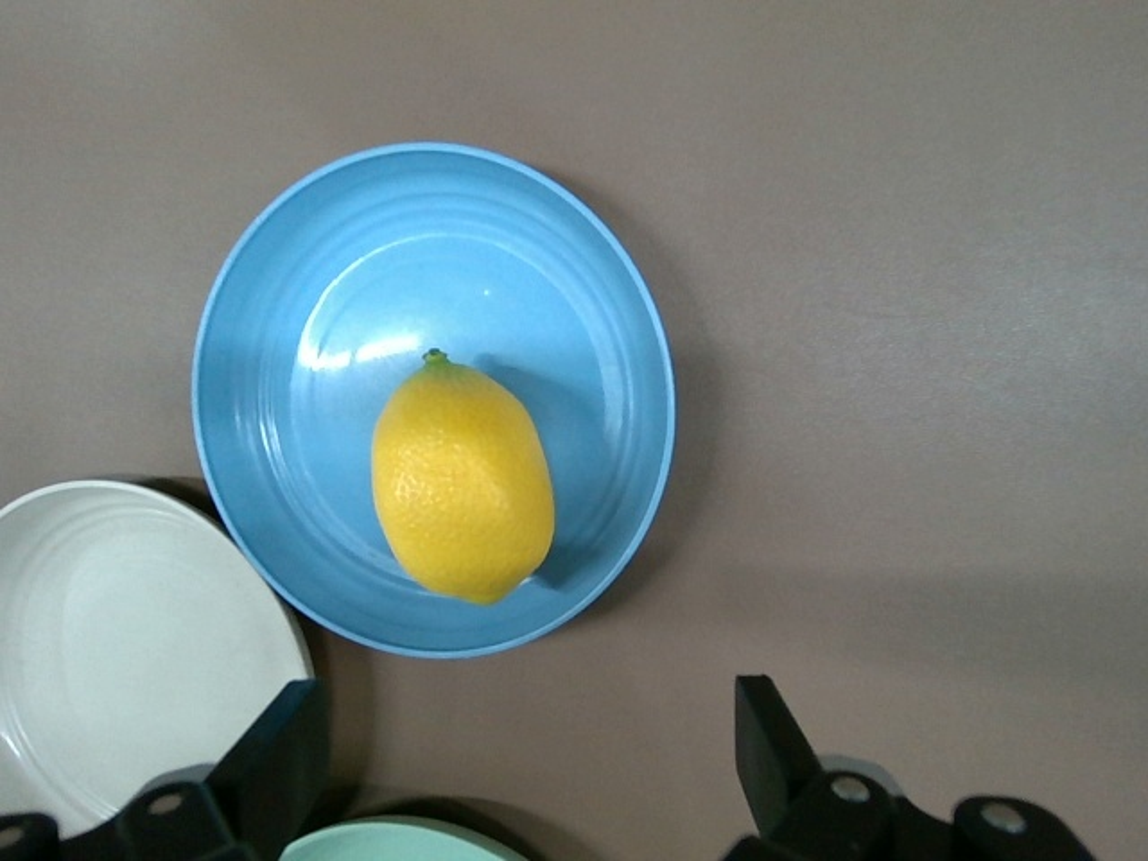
**Centered and lined up on top of the lemon, would the blue plate at (408, 250) extend past both ends of it?**
Yes

**Suppose the blue plate at (408, 250) exactly fills one box and the lemon exactly fills another. Which box holds the blue plate at (408, 250), the smaller box or the bigger box?**
The bigger box

